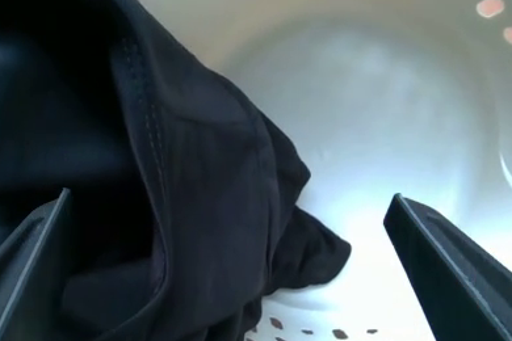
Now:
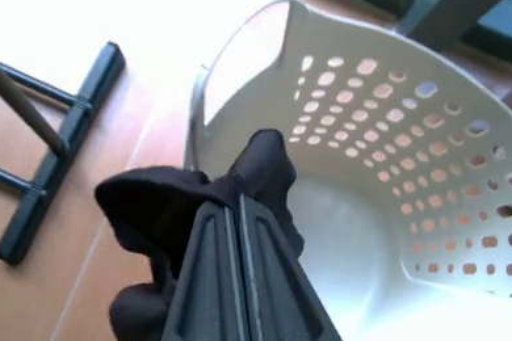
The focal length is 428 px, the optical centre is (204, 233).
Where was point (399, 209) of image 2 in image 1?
[511, 67]
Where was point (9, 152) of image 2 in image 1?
out of view
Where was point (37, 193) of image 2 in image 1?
out of view
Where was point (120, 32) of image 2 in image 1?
out of view
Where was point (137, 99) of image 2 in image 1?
out of view
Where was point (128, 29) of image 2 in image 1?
out of view
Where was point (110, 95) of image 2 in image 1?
out of view
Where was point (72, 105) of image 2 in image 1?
out of view
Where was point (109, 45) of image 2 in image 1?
out of view
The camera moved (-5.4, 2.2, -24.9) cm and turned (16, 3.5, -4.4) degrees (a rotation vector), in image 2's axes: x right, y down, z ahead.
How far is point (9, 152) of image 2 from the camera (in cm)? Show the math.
Same point in image 1: out of view, so can't triangulate
Depth by eye ≈ 68.0 cm
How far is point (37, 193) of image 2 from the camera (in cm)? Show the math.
Same point in image 1: out of view, so can't triangulate
Depth by eye ≈ 64.6 cm
